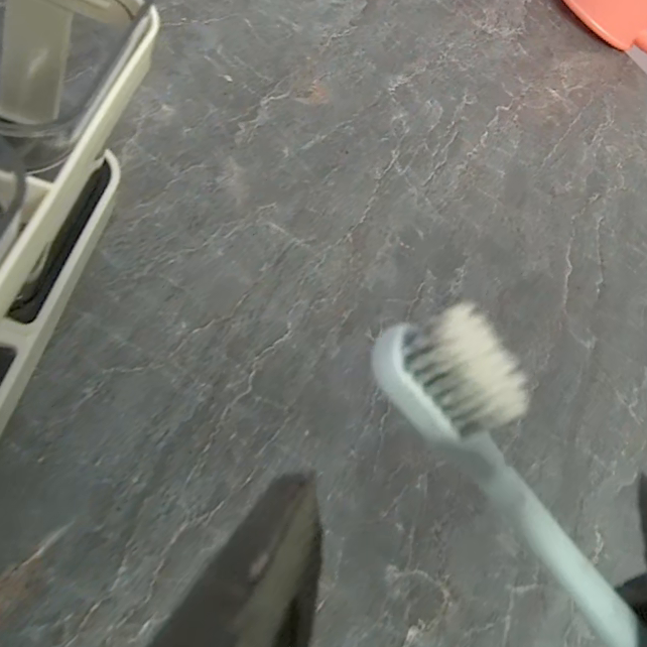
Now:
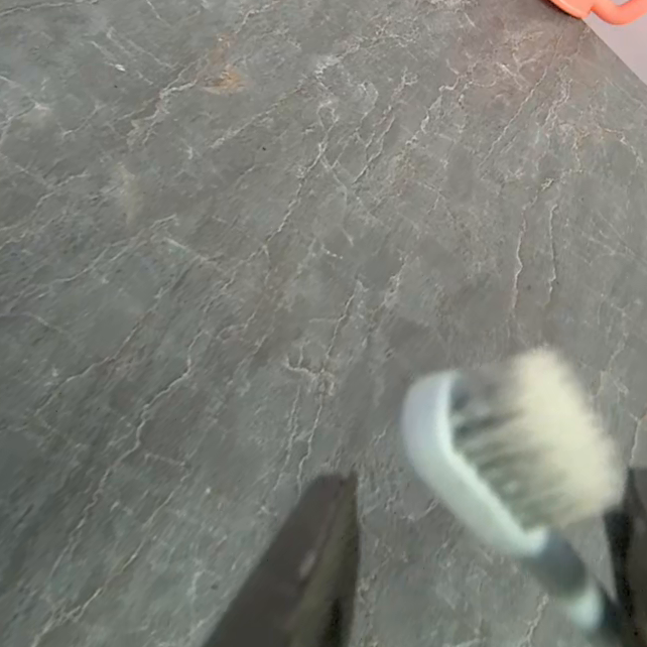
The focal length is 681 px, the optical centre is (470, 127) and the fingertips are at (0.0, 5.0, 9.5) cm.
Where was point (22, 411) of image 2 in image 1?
[159, 353]
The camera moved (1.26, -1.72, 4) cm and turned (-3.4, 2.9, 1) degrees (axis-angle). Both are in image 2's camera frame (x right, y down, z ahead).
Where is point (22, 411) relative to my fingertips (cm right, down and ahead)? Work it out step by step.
Same point in image 1: (159, 353)
Lens distortion: small
Without the rotation = (159, 353) rotated by (3.4, -2.9, -1) degrees = (126, 320)
Shift in x = 126 − 22 = 104 px
Pixels from centre = 126 − 470 = -344 px
Depth = (focal length × move right − pixels from centre × move ahead) / shift = (681 × 1.26 − (-344) × 4) / 104 = (858.06 − (-1376)) / 104 = 2234.06 / 104 = 21.5 cm
Right of the camera ≈ -14.2 cm
Down from the camera ≈ 8.4 cm
Offset = (right, down, depth) − fingertips = (-14.2, 8.4, 21.5) − (0.0, 5.0, 9.5) = (-14.2, 3.4, 12.0) cm
If I closed now, would that point be between the fingertips? no
